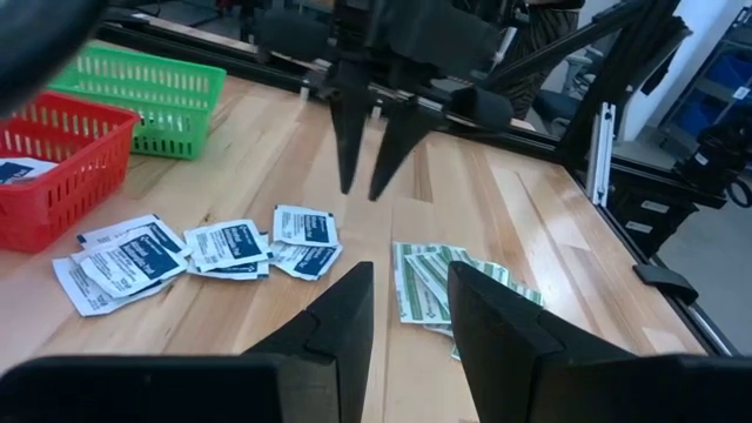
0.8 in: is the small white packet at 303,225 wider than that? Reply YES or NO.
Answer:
YES
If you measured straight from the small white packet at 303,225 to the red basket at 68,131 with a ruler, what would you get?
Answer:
About 7.4 in, straight-line.
